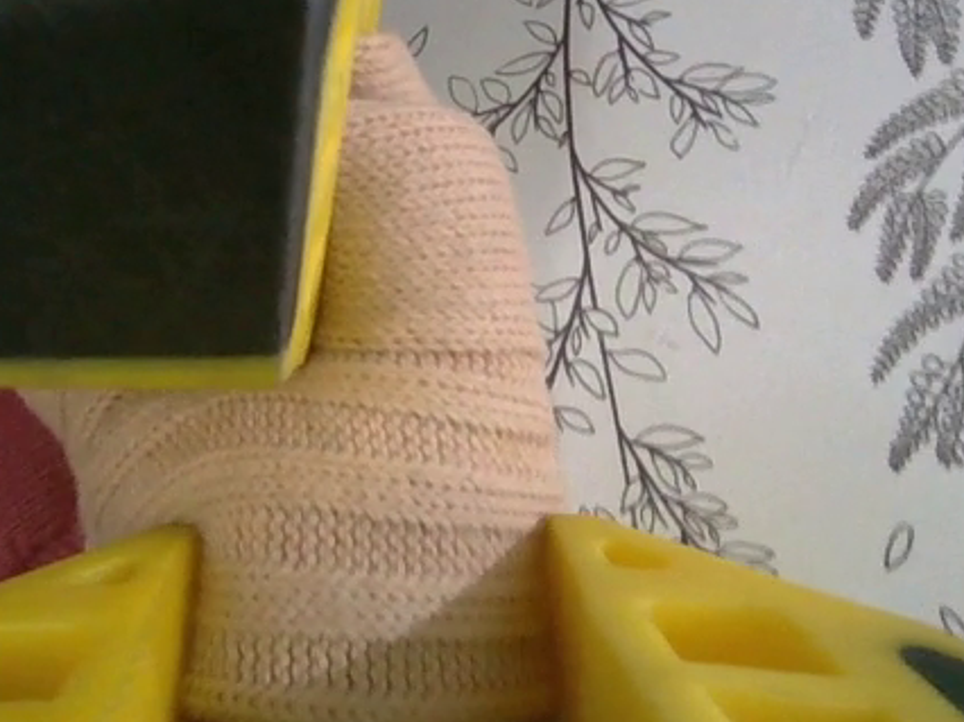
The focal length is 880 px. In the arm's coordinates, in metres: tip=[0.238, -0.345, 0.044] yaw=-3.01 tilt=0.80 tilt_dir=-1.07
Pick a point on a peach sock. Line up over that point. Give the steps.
Peach sock: at (403, 447)
Spot straight below the gripper: (370, 564)
Error right in the image: about 0.008 m
Error up in the image: about 0.012 m
Image right, in the arm's axes = (cos(yaw), sin(yaw)) = (cos(-3.01), sin(-3.01)) = (-0.991, -0.131)
Image up, in the arm's axes = (-sin(yaw), cos(yaw)) = (0.131, -0.991)
Move = error right * image right + error up * image up = 0.008 * (-0.991, -0.131) + 0.012 * (0.131, -0.991) = (-0.006, -0.013) m
Target = tip + move = (0.238, -0.345) + (-0.006, -0.013) = (0.232, -0.358) m
Length of the move = sqrt((-0.006)^2 + (-0.013)^2) = 0.014 m
Lined up before the move (within 0.02 m)? 0.014 < 0.02, so yes
